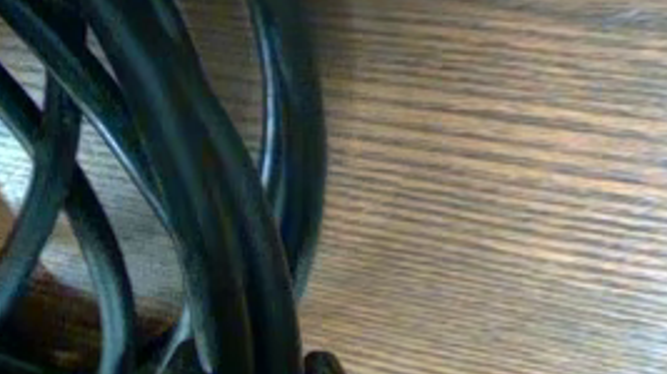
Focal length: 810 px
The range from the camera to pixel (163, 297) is 145 mm.
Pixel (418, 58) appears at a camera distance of 116 mm.
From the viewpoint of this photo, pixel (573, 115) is 113 mm away.
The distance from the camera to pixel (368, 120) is 122 mm.
